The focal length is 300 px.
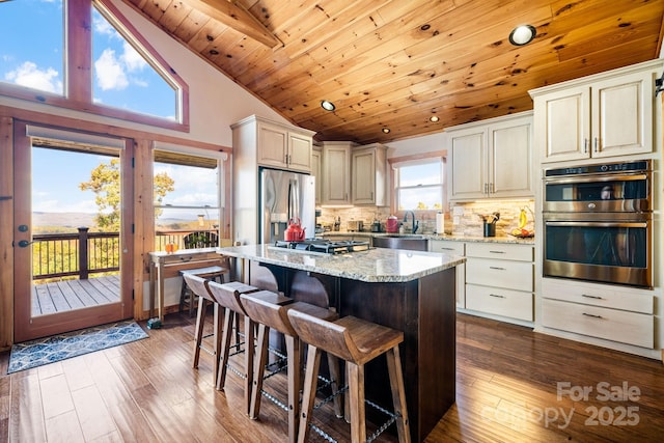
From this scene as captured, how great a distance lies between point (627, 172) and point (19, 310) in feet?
18.4

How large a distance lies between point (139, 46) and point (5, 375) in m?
3.46

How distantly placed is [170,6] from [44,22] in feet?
3.91

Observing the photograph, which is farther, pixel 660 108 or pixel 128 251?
pixel 128 251

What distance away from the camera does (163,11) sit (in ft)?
11.3

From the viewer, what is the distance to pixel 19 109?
2775 millimetres

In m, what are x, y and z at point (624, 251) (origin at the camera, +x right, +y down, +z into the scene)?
(2.54, 0.26, 2.63)

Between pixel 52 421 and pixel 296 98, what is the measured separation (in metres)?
4.10

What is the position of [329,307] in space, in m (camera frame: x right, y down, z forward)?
(-0.02, 0.55, 1.93)

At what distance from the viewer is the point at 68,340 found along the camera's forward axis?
2.88 meters

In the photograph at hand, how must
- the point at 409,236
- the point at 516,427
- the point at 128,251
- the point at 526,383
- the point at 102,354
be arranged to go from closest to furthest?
the point at 516,427 < the point at 526,383 < the point at 102,354 < the point at 128,251 < the point at 409,236

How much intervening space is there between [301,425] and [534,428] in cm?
133

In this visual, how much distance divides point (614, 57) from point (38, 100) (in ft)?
17.8

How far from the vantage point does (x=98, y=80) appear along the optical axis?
324cm

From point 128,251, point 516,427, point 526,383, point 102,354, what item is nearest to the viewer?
point 516,427

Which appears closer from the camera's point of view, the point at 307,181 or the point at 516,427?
the point at 516,427

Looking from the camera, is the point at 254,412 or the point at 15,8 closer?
the point at 254,412

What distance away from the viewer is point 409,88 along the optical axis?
3.72 meters

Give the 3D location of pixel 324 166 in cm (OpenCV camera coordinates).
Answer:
(-13, -92, 507)

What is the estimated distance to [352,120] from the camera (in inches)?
184

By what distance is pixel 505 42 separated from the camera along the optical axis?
2.83m

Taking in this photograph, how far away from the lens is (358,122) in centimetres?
469

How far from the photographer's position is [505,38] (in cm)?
281
